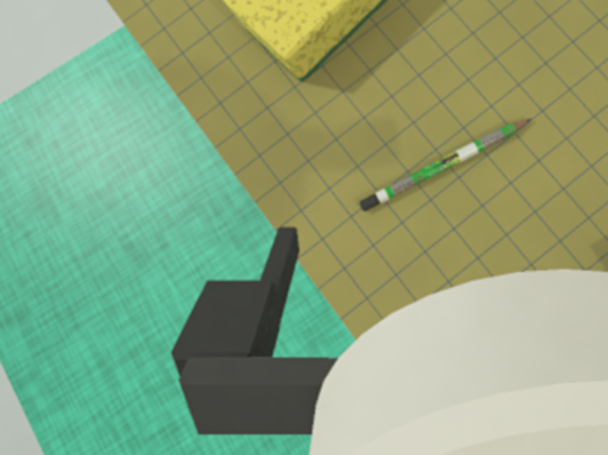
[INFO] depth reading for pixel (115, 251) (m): 0.315
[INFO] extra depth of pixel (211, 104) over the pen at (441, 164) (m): 0.046
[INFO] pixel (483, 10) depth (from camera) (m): 0.260
